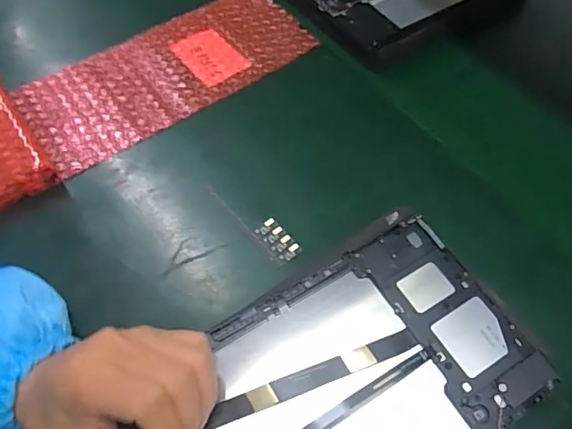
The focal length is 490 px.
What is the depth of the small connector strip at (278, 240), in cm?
37.5
